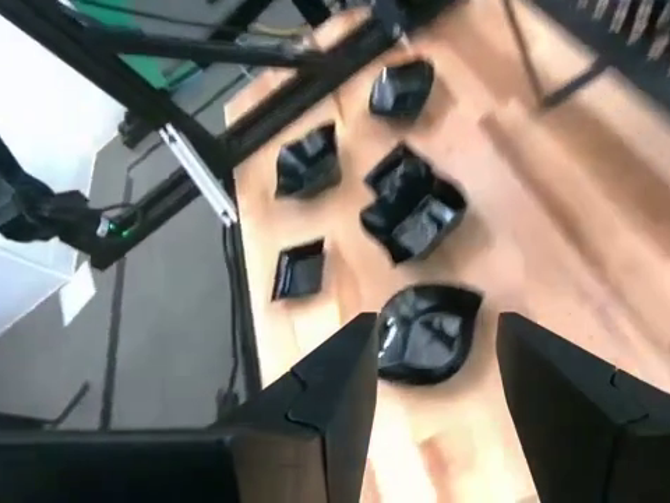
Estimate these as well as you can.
The Euclidean distance from the gripper fingertips to the glossy black leaf-shaped mini plate seen at x=425, y=327 is 0.249m.
